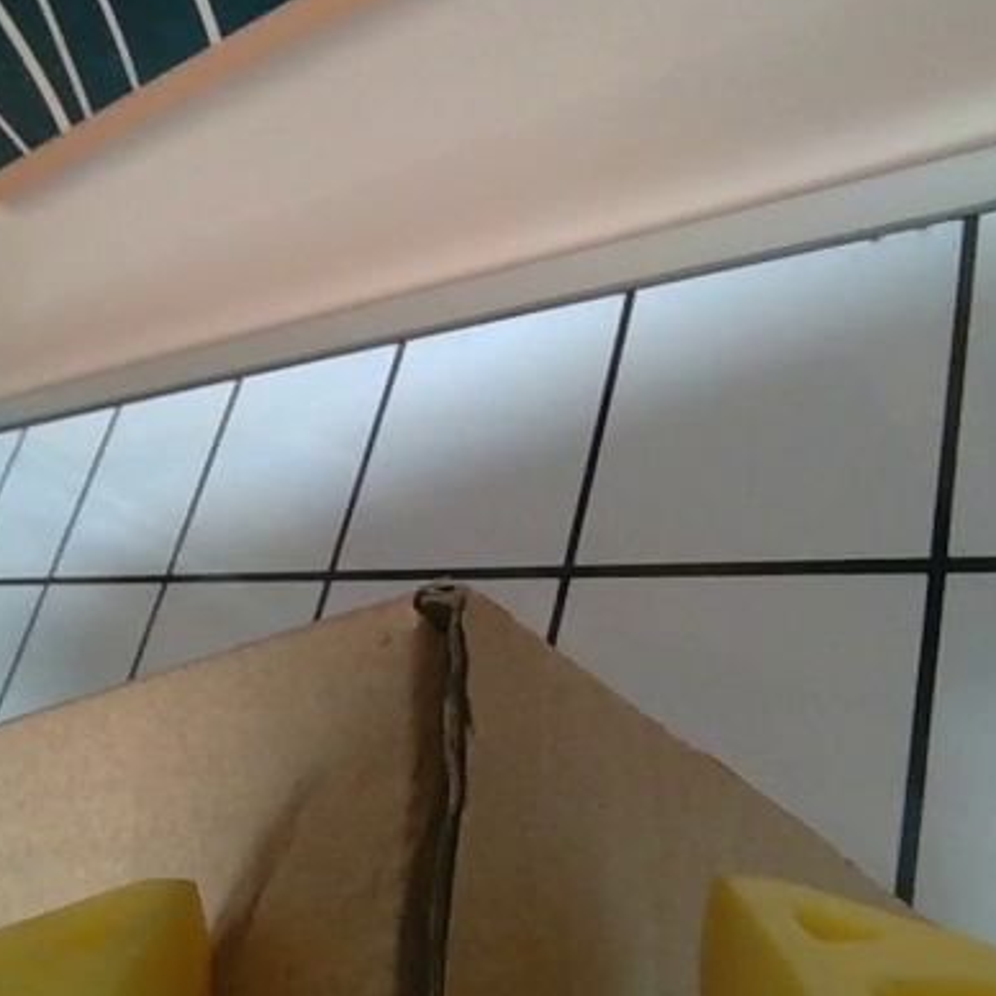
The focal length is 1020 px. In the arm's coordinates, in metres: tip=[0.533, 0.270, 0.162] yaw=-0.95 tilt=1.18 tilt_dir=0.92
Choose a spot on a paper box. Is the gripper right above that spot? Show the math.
Paper box: pixel (306, 807)
Spot straight below the gripper: (455, 934)
Error right in the picture ~ -0.004 m
Error up in the picture ~ 0.008 m
Picture right, in the arm's axes = (cos(yaw), sin(yaw)) = (cos(-0.95), sin(-0.95)) = (0.582, -0.813)
Picture up, in the arm's axes = (-sin(yaw), cos(yaw)) = (0.813, 0.582)
Move = error right * picture right + error up * picture up = -0.004 * (0.582, -0.813) + 0.008 * (0.813, 0.582) = (0.004, 0.008) m
Target = tip + move = (0.533, 0.270) + (0.004, 0.008) = (0.537, 0.278) m
Distance to move = sqrt(0.004**2 + 0.008**2) = 0.009 m
Lined up (within 0.02 m)? 0.009 < 0.02, so yes
